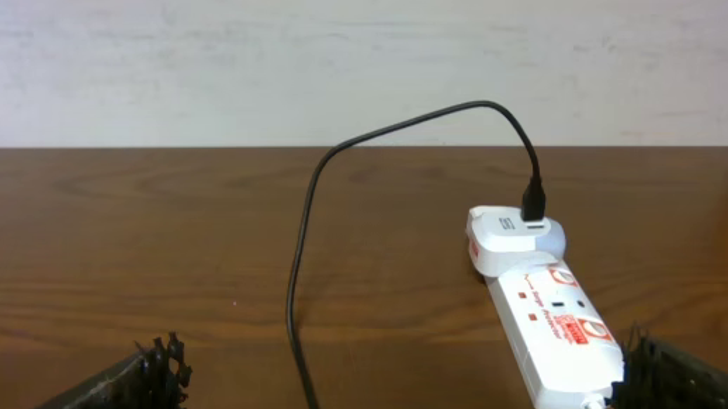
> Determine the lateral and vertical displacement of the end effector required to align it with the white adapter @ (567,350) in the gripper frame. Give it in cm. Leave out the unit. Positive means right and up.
(+11.0, -12.1)
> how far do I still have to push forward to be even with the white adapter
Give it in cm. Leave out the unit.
15.3
